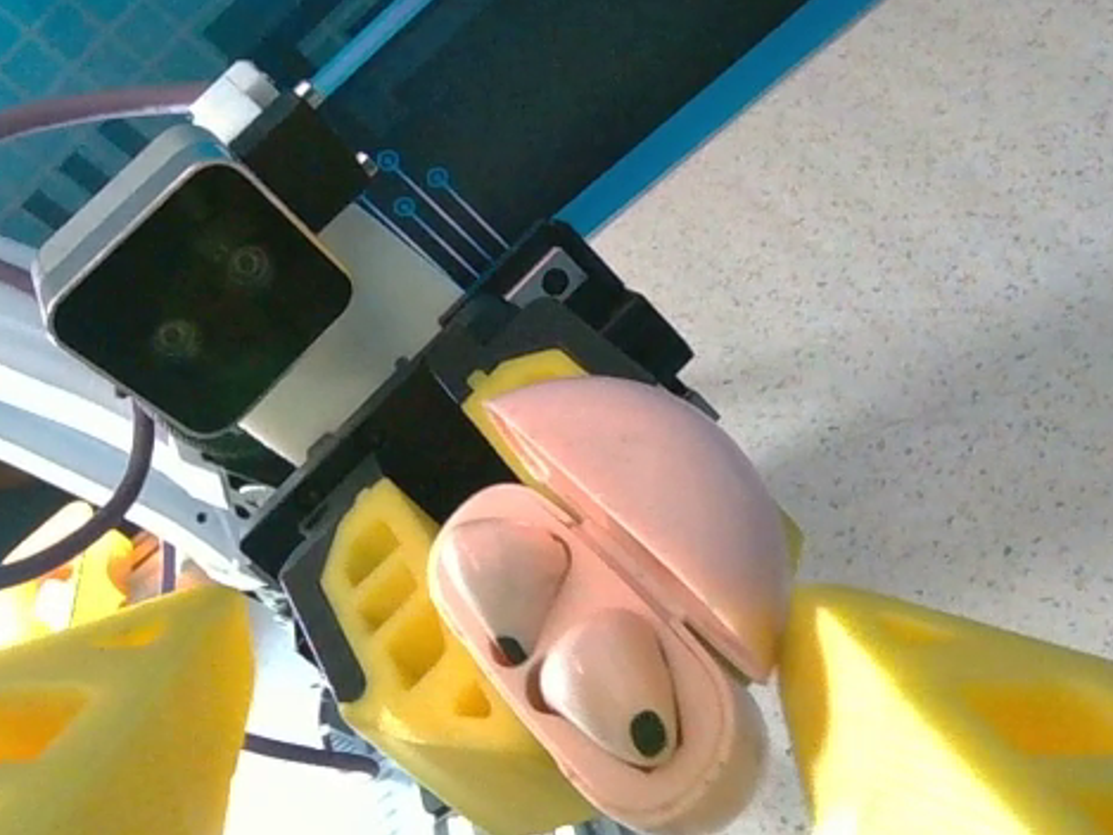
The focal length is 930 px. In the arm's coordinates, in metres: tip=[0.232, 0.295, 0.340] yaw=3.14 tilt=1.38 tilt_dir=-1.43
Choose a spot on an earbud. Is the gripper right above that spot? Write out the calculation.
Earbud: pixel (603, 679)
Going straight down, the gripper lands at: (587, 680)
Error right in the picture ≈ 0.001 m
Error up in the picture ≈ -0.001 m
Picture right, in the arm's axes = (cos(yaw), sin(yaw)) = (cos(3.14), sin(3.14)) = (-1.000, 0.002)
Picture up, in the arm's axes = (-sin(yaw), cos(yaw)) = (-0.002, -1.000)
Move = error right × picture right + error up × picture up = 0.001 × (-1.000, 0.002) + (-0.001) × (-0.002, -1.000) = (-0.001, 0.001) m
New position = tip + move = (0.232, 0.295) + (-0.001, 0.001) = (0.231, 0.296) m
Distance to move = √((-0.001)² + 0.001²) = 0.001 m
Lined up (within 0.02 m)? 0.001 < 0.02, so yes
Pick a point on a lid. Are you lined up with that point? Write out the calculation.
Lid: pixel (630, 454)
Going straight down, the gripper lands at: (587, 680)
Error right in the picture ≈ 0.014 m
Error up in the picture ≈ 0.017 m
Picture right, in the arm's axes = (cos(yaw), sin(yaw)) = (cos(3.14), sin(3.14)) = (-1.000, 0.002)
Picture up, in the arm's axes = (-sin(yaw), cos(yaw)) = (-0.002, -1.000)
Move = error right × picture right + error up × picture up = 0.014 × (-1.000, 0.002) + 0.017 × (-0.002, -1.000) = (-0.014, -0.017) m
New position = tip + move = (0.232, 0.295) + (-0.014, -0.017) = (0.218, 0.278) m
Distance to move = √((-0.014)² + (-0.017)²) = 0.022 m
Lined up (within 0.02 m)? 0.022 ≥ 0.02, so no
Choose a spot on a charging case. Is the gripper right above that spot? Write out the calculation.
Charging case: pixel (663, 511)
Going straight down, the gripper lands at: (587, 680)
Error right in the picture ≈ 0.016 m
Error up in the picture ≈ 0.010 m
Picture right, in the arm's axes = (cos(yaw), sin(yaw)) = (cos(3.14), sin(3.14)) = (-1.000, 0.002)
Picture up, in the arm's axes = (-sin(yaw), cos(yaw)) = (-0.002, -1.000)
Move = error right × picture right + error up × picture up = 0.016 × (-1.000, 0.002) + 0.010 × (-0.002, -1.000) = (-0.016, -0.010) m
New position = tip + move = (0.232, 0.295) + (-0.016, -0.010) = (0.216, 0.285) m
Distance to move = √((-0.016)² + (-0.010)²) = 0.019 m
Lined up (within 0.02 m)? 0.019 < 0.02, so yes
